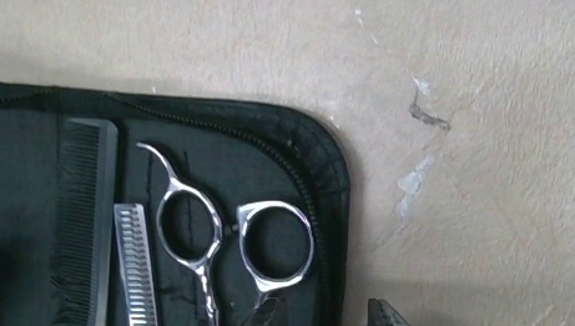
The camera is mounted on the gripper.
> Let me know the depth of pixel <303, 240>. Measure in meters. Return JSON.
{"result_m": 0.162}
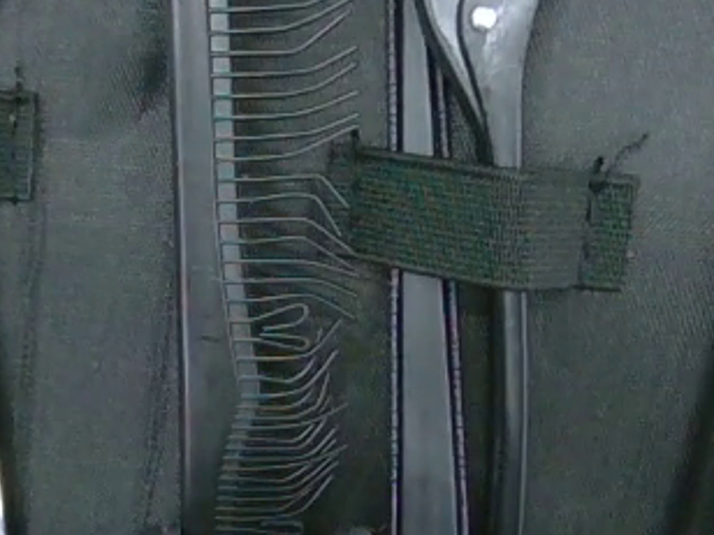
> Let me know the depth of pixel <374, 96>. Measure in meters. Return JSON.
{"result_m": 0.146}
